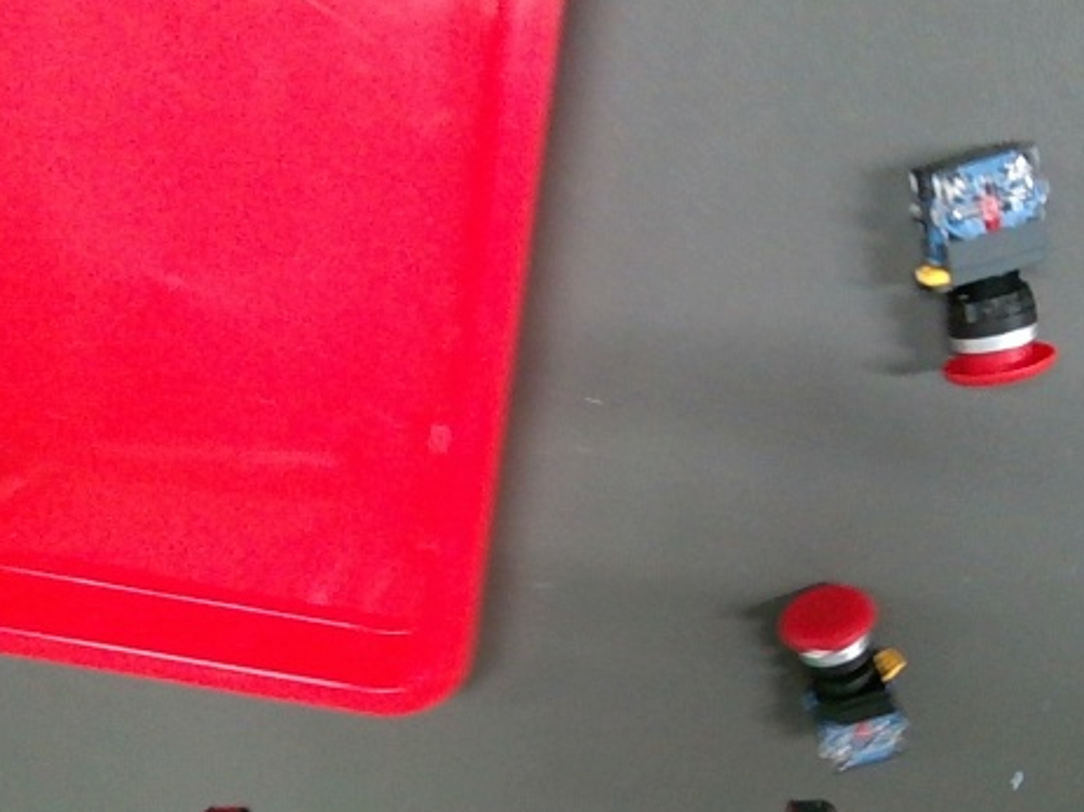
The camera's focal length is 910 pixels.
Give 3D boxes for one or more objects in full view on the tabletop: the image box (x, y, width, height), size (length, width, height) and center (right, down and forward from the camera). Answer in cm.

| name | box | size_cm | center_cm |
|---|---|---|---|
| red emergency stop button | [780, 585, 96, 73] | [3.8, 1.7, 3.0] | [11.7, 8.6, 36.2] |

